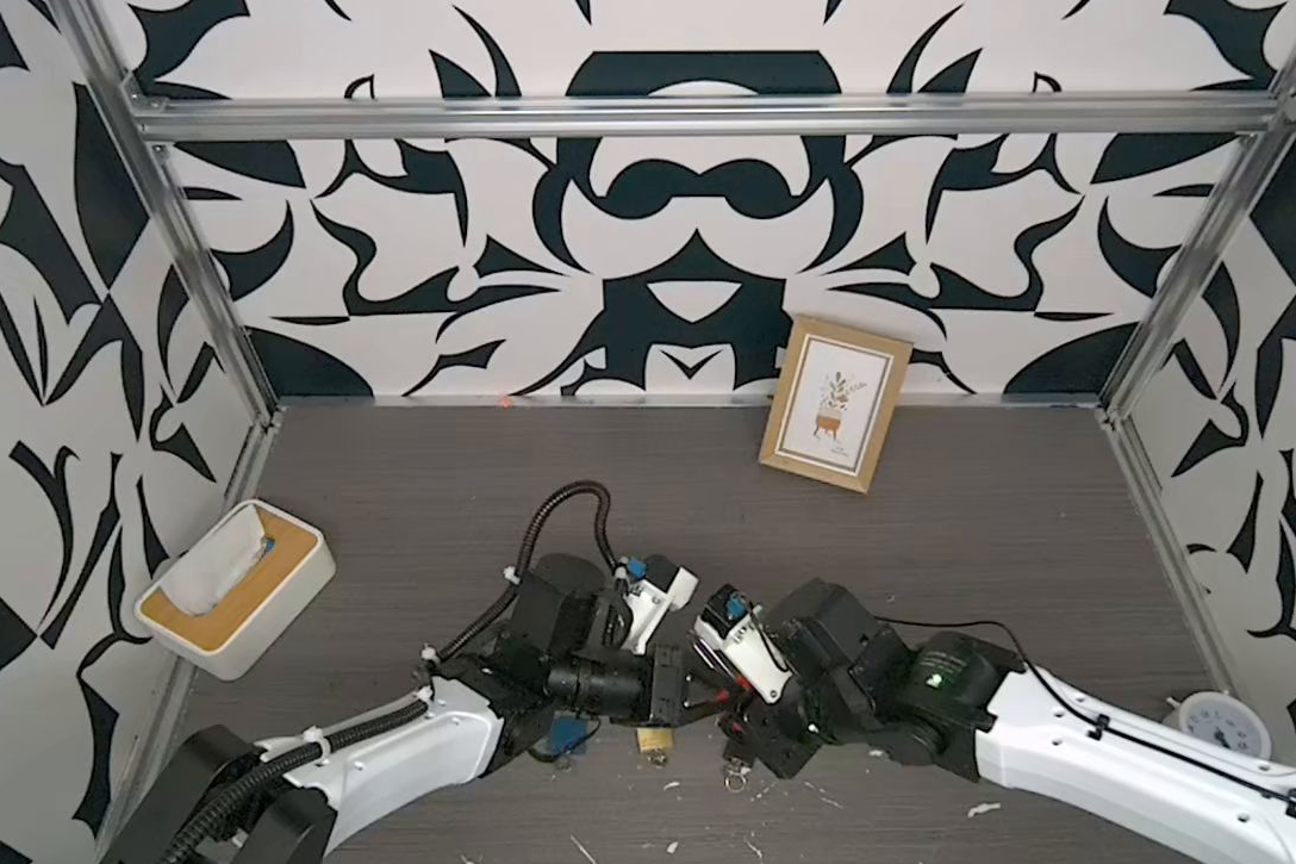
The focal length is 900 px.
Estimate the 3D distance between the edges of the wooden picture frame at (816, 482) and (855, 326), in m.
0.20
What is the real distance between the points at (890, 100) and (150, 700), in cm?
104.6
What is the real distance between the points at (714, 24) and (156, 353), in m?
0.72
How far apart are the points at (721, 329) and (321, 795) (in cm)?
83.5
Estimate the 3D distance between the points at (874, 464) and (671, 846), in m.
0.53
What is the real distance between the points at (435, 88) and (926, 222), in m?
0.58
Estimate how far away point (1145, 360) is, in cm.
120.5
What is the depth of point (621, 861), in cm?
85.9
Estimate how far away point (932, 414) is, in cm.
126.9
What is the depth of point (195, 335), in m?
1.14
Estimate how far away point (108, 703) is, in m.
0.95
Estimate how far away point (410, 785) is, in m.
0.57
